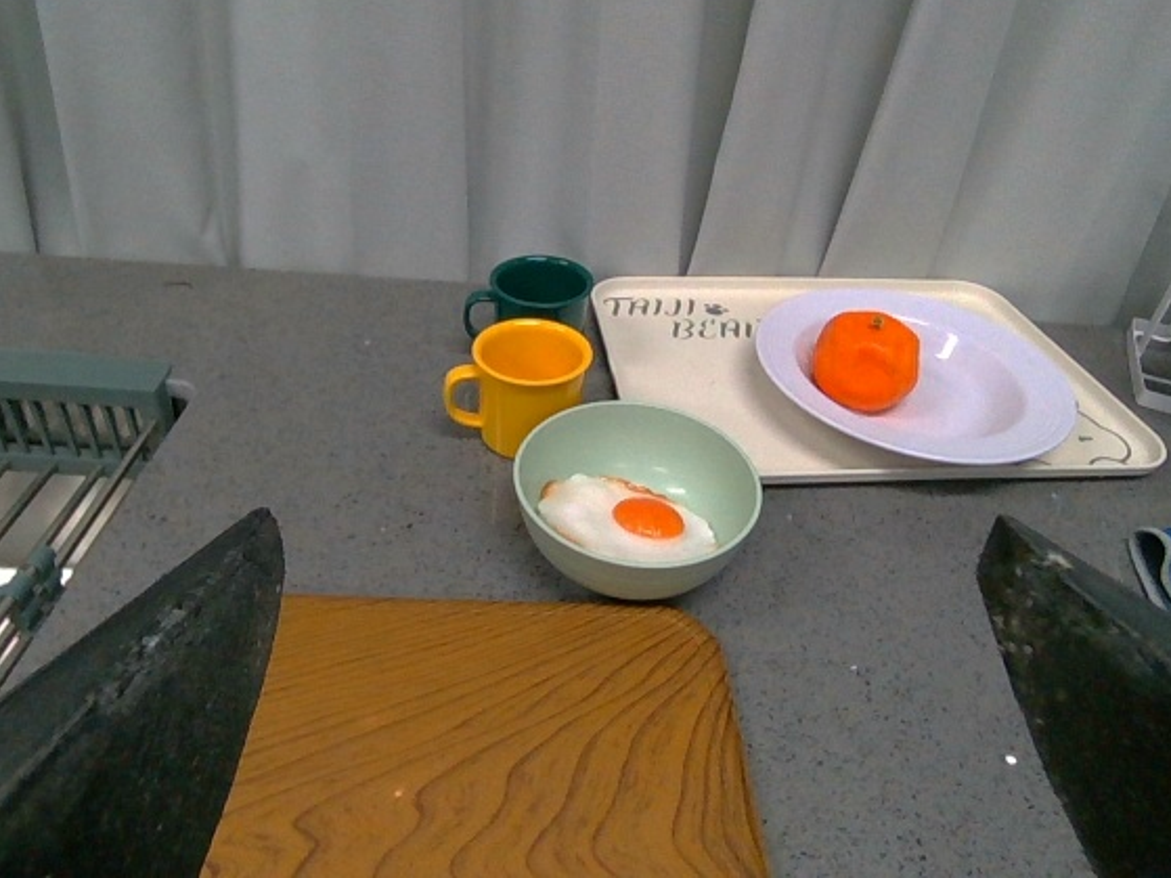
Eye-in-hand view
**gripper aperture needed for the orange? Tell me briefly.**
The orange is roughly 72 mm across.

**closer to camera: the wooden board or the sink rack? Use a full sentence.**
Between the sink rack and the wooden board, the nearer to the camera turns out to be the wooden board.

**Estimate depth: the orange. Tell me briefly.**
The orange is at a depth of 583 mm.

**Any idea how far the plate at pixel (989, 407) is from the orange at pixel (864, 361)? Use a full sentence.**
The plate and the orange sit about 126 mm from each other.

